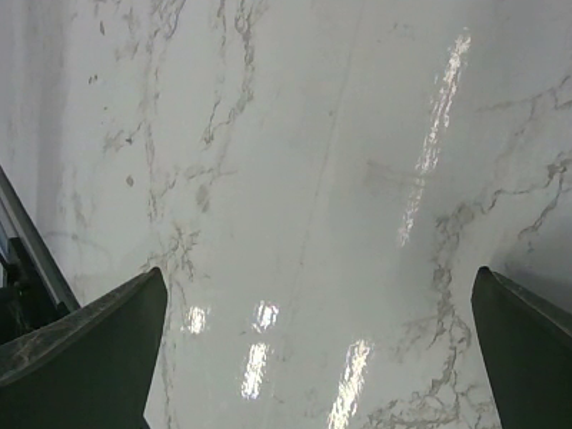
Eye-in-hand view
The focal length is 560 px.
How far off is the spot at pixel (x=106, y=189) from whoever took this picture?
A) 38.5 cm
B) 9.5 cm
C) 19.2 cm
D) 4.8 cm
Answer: A) 38.5 cm
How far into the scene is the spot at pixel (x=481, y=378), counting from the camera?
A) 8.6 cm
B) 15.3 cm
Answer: B) 15.3 cm
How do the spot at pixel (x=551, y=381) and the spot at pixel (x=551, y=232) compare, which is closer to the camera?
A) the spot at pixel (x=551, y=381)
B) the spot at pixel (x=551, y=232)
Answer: A) the spot at pixel (x=551, y=381)
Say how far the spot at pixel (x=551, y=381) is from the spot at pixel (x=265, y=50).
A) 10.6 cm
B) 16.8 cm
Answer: B) 16.8 cm
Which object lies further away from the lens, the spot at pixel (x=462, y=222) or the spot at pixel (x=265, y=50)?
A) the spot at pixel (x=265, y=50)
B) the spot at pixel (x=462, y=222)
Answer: A) the spot at pixel (x=265, y=50)
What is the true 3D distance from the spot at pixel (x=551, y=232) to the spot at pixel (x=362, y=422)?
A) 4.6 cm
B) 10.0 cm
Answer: B) 10.0 cm
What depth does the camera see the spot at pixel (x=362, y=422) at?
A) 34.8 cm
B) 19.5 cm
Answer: B) 19.5 cm
